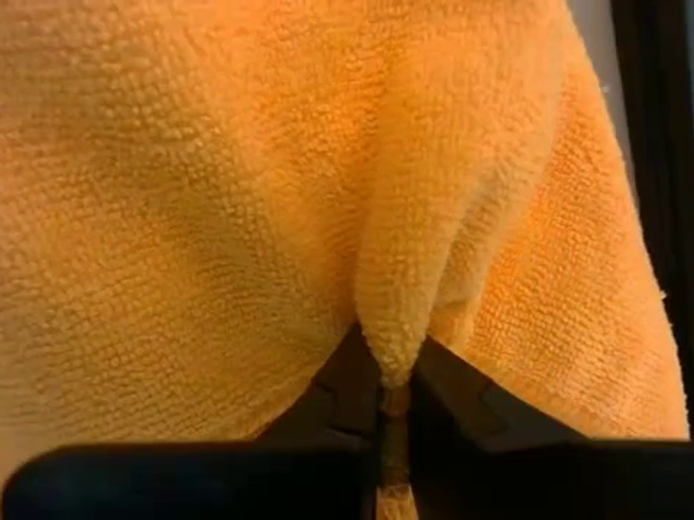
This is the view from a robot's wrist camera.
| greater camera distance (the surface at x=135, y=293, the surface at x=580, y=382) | the surface at x=580, y=382 |
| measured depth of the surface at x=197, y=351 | 9.6cm |
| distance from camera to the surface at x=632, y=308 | 11.5cm |
